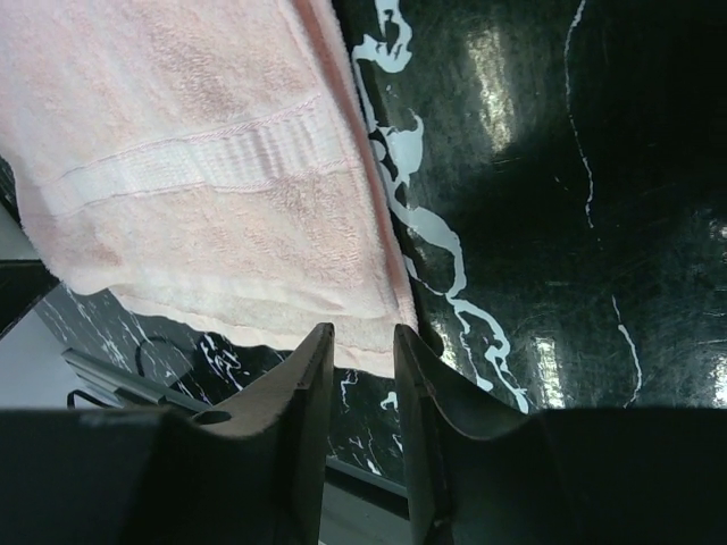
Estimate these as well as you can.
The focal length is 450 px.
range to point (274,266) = 20.8 cm
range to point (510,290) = 14.5 cm
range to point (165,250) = 25.4 cm
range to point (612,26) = 9.3 cm
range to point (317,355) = 11.2 cm
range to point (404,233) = 15.9 cm
